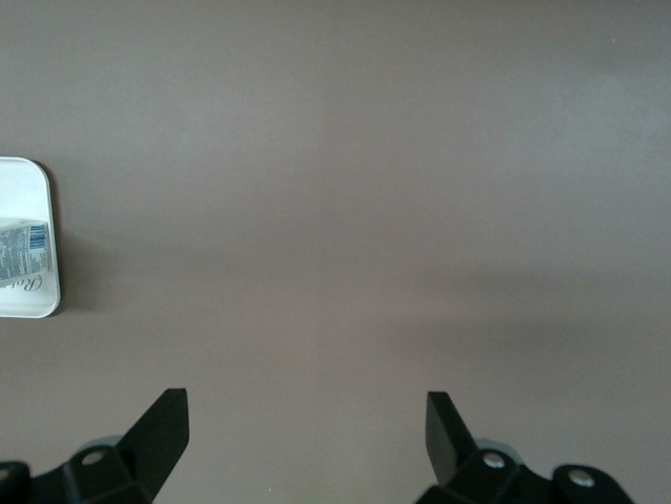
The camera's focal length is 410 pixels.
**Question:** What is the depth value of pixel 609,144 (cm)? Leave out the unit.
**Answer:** 51.3

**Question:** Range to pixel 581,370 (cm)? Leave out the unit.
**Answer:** 56.3

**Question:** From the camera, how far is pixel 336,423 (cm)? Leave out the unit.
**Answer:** 58.7

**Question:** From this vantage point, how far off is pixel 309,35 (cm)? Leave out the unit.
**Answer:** 50.0

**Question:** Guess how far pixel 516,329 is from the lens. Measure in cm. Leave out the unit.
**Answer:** 55.6

